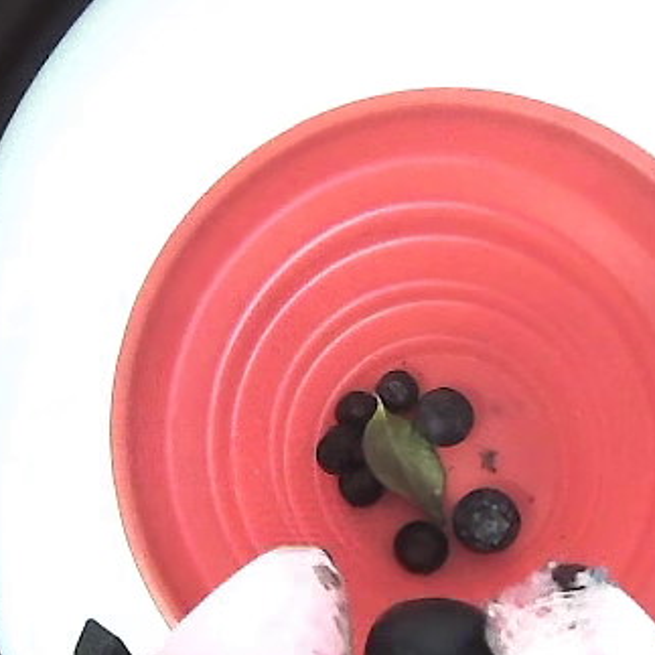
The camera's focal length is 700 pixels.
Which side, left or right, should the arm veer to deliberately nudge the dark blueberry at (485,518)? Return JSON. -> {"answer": "right"}
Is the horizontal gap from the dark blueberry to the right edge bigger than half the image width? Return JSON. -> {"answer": "no"}
